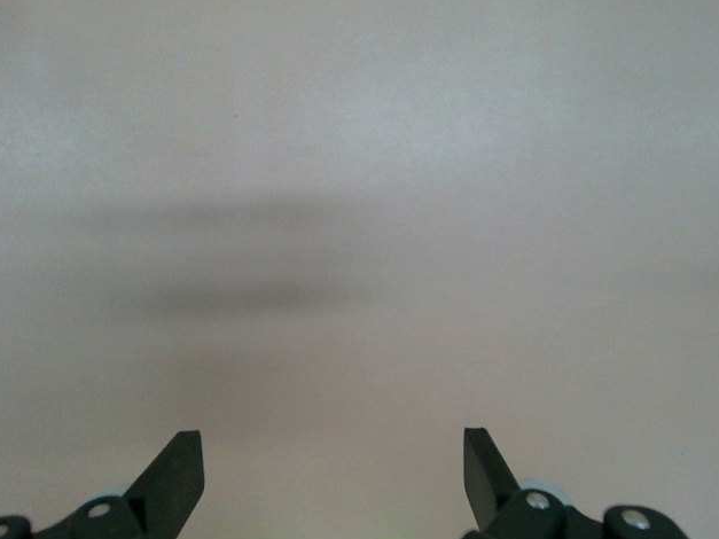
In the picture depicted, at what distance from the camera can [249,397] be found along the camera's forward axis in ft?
1.975

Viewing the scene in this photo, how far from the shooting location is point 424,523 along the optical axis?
2.147 ft

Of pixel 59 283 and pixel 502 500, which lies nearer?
pixel 502 500

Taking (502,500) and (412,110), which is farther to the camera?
(412,110)

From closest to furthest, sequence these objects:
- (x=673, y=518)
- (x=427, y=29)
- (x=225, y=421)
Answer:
(x=427, y=29) → (x=225, y=421) → (x=673, y=518)

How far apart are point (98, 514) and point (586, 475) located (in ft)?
2.341

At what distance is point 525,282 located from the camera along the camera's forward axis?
1.868ft

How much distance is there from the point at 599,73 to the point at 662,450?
1.743ft

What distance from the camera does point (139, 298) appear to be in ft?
1.851

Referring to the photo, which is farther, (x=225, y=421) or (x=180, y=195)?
(x=225, y=421)

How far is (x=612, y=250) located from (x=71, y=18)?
2.252 ft

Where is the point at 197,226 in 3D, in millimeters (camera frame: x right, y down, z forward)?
(-198, -53, 544)

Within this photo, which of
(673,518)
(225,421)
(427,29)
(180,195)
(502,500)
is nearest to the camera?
(502,500)

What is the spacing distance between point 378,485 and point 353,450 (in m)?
0.070

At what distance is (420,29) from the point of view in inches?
19.40

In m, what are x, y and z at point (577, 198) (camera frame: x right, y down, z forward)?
(0.268, -0.087, 0.542)

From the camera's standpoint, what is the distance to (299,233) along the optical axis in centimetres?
54.9

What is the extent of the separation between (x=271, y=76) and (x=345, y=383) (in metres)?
0.395

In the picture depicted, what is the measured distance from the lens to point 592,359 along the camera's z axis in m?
0.598

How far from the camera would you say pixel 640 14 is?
0.491 m

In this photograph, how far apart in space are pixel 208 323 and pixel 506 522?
53.0 cm

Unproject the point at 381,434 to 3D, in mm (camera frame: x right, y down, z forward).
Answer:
(31, 231, 620)

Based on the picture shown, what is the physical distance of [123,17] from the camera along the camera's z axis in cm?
48.4
